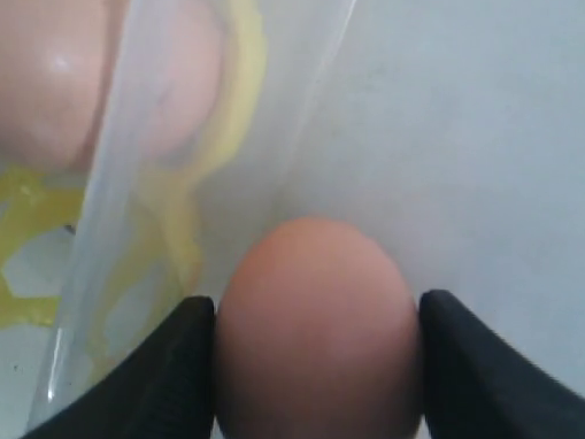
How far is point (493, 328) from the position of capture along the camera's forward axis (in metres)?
0.126

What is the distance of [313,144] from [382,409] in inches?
2.45

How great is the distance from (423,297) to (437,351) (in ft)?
0.045

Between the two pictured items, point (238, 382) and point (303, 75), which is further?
point (303, 75)

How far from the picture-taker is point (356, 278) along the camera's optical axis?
0.100m

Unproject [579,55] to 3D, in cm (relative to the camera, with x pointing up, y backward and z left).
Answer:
(3.1, -10.4, -5.4)

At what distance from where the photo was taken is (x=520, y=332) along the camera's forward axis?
12.4 centimetres

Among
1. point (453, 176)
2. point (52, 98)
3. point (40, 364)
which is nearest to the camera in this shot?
point (52, 98)

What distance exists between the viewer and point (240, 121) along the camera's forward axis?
0.128 m

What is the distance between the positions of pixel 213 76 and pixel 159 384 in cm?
5.8

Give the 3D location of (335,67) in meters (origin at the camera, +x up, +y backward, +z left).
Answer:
(0.034, -0.125, -0.010)

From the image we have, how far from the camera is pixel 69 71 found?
8.7 cm

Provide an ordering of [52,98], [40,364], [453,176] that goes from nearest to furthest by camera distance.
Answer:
[52,98]
[453,176]
[40,364]

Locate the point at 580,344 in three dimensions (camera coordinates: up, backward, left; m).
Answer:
(-0.026, -0.119, -0.060)

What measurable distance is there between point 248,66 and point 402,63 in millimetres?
33

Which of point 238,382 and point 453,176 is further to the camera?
point 453,176

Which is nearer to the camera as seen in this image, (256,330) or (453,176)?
(256,330)

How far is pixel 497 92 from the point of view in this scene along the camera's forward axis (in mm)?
112

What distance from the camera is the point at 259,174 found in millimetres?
138

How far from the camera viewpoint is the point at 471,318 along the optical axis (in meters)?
0.103

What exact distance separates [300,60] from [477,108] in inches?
1.56

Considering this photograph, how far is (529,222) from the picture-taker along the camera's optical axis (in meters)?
0.117
